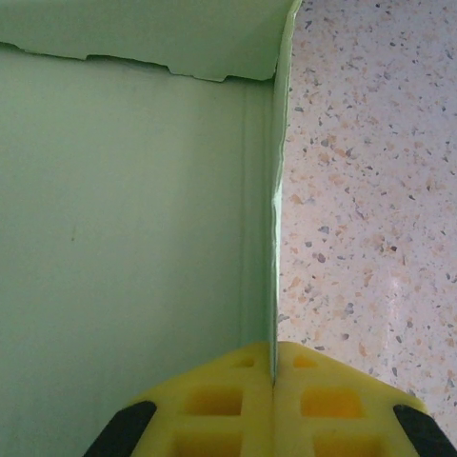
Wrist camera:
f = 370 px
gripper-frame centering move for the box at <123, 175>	Left by 5 cm, then up by 4 cm
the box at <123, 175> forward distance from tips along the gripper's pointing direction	4 cm
